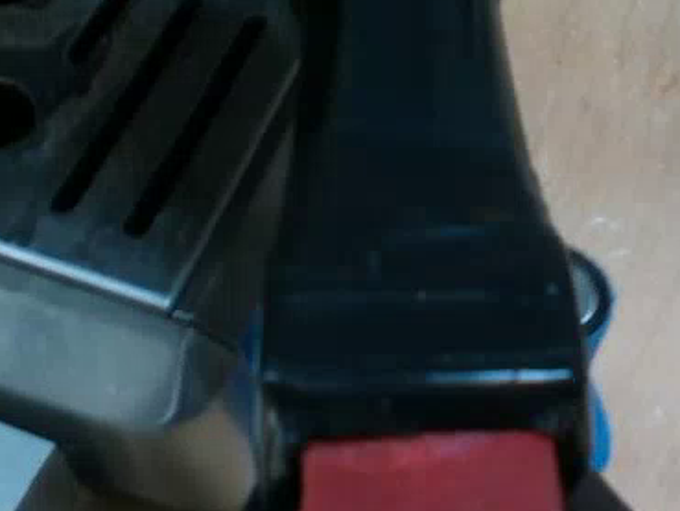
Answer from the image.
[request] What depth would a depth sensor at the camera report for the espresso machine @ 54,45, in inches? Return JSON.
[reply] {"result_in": 10.0}
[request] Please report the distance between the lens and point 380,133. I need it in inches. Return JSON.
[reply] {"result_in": 4.1}
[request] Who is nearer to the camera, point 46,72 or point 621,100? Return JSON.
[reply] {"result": "point 46,72"}
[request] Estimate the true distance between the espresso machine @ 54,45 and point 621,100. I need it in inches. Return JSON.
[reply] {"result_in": 6.4}
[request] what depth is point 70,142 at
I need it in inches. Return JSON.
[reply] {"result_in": 9.4}
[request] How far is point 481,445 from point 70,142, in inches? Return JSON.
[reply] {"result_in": 6.8}
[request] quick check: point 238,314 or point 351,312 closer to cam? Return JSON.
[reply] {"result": "point 351,312"}
